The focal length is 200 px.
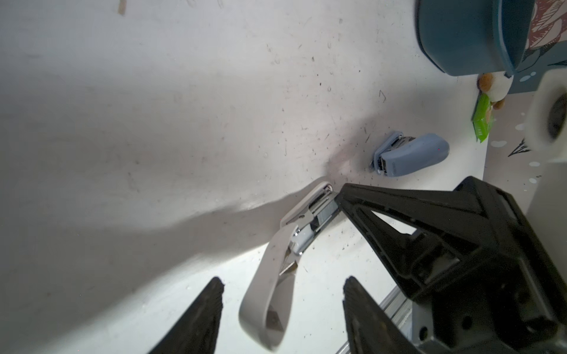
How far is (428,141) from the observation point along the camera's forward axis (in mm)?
180

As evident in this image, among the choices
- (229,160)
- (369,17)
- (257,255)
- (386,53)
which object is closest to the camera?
(229,160)

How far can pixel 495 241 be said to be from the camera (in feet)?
0.33

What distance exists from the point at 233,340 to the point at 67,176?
130mm

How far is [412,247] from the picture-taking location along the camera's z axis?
14.2 cm

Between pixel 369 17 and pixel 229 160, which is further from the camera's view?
pixel 369 17

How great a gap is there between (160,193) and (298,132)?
90 mm

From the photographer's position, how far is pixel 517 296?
0.09 metres

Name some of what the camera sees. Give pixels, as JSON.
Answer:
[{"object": "white stapler", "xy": [270, 270]}]

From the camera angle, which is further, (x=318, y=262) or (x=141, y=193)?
(x=318, y=262)

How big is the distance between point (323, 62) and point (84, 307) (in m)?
0.18

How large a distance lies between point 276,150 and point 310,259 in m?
0.10

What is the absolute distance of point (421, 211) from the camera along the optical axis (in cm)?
11.9

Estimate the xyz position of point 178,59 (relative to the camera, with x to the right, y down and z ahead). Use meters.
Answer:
(-0.048, -0.049, 0.093)

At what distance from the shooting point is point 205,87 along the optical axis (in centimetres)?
10.1

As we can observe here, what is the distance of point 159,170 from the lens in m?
0.10

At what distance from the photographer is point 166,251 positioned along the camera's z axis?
10.3 centimetres

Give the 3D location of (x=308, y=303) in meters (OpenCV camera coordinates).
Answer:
(0.023, 0.108, 0.175)
